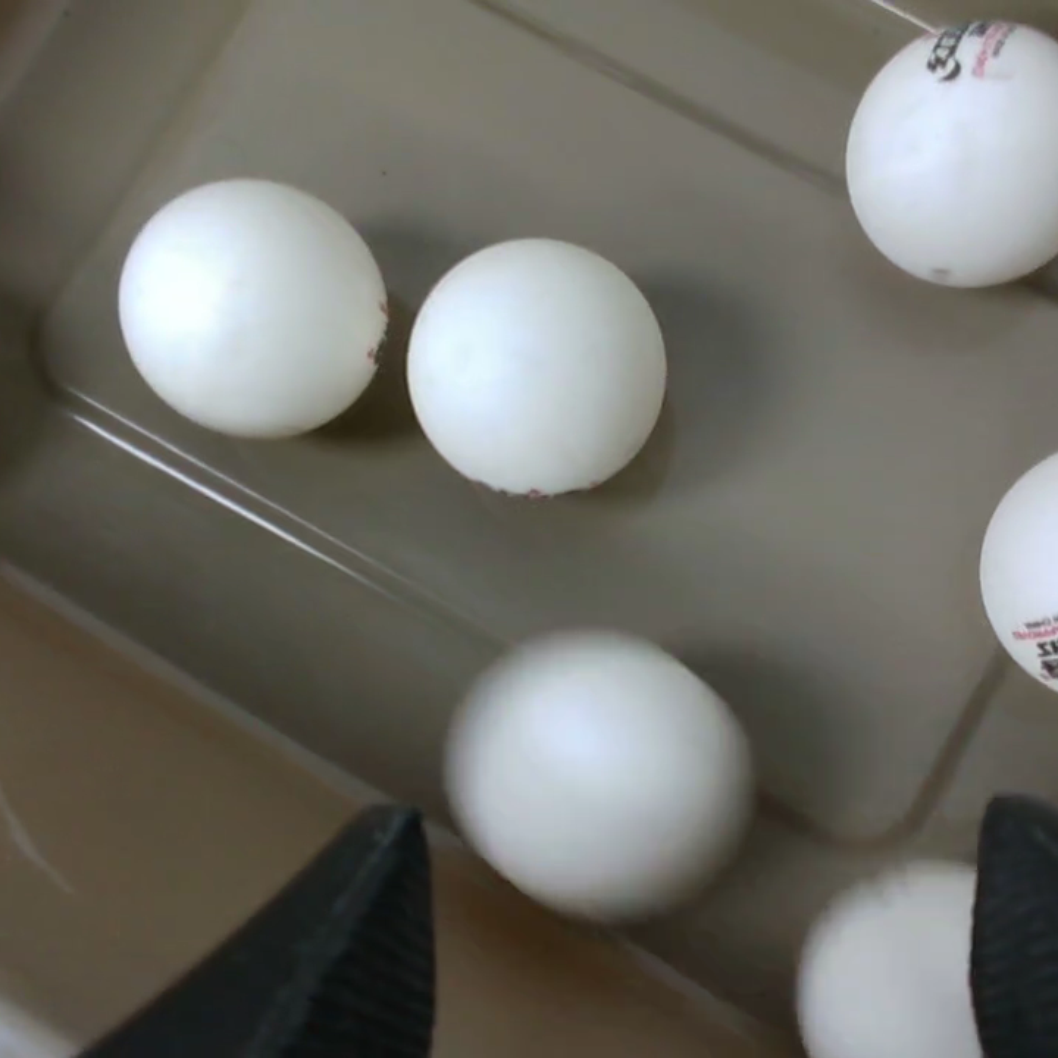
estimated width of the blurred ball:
4.4 cm
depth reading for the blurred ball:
18.4 cm
